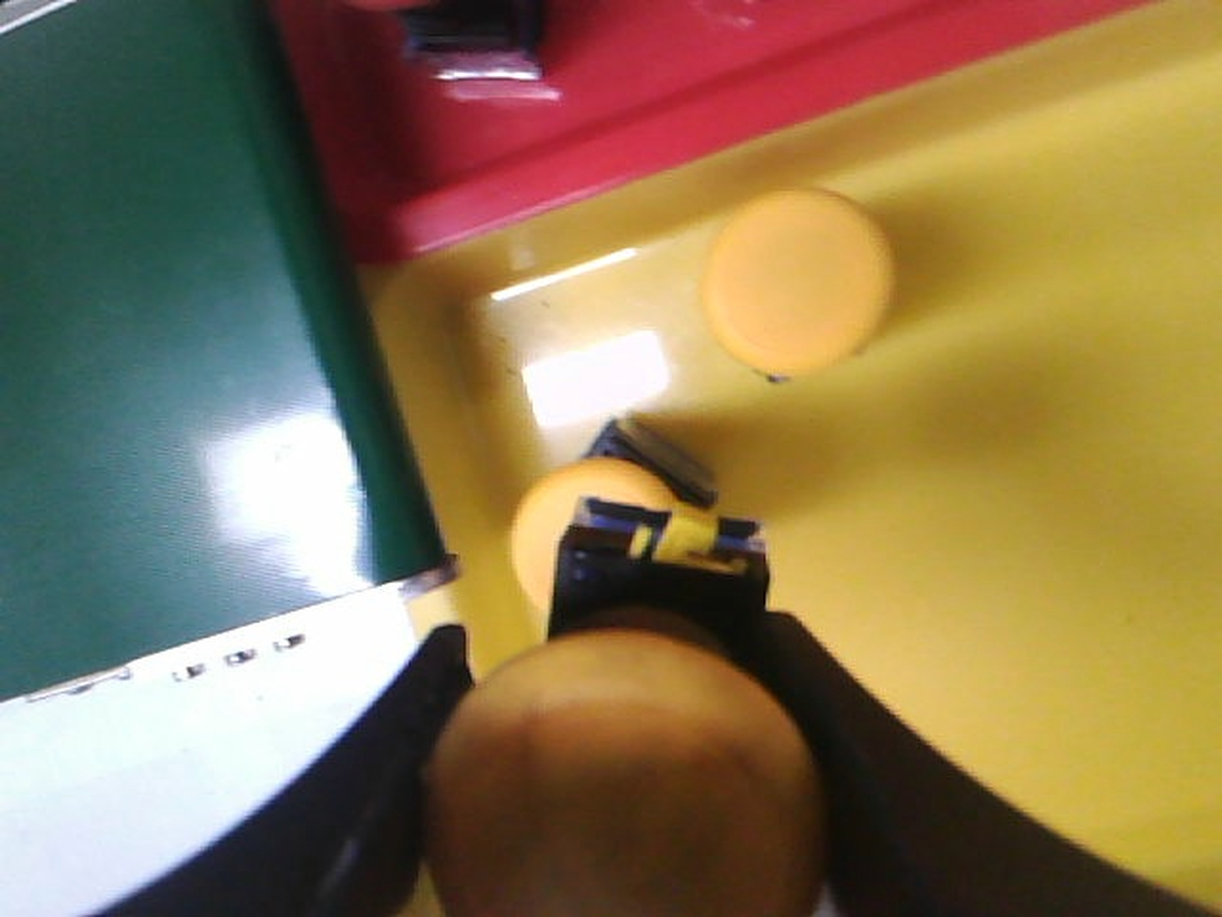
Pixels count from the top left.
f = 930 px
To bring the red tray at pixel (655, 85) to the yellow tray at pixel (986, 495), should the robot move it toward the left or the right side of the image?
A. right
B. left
A
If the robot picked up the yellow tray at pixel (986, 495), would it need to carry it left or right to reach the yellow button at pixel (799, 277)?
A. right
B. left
B
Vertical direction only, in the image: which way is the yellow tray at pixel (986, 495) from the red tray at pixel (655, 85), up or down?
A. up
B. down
B
